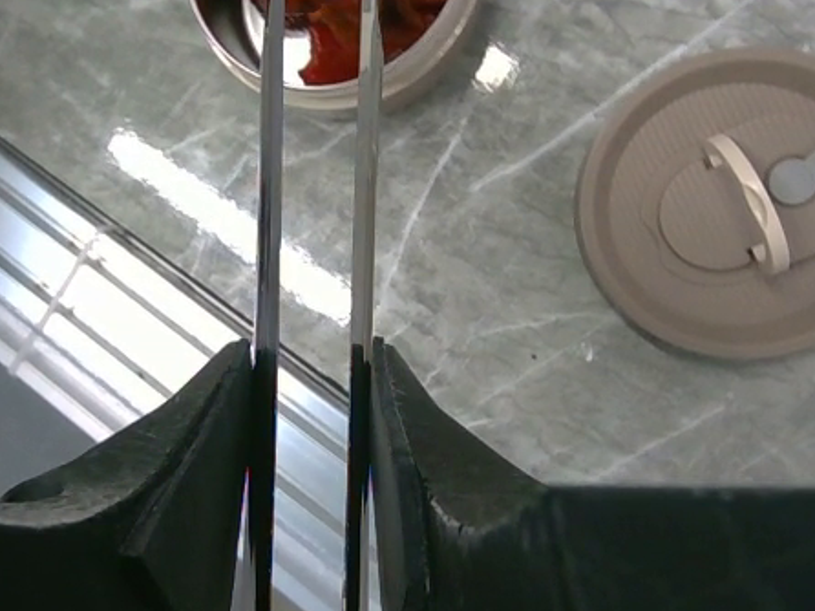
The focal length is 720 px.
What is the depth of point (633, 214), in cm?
27.7
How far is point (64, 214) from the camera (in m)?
0.35
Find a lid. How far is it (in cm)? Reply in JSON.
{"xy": [742, 185], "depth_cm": 23.6}
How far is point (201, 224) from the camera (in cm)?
33.6
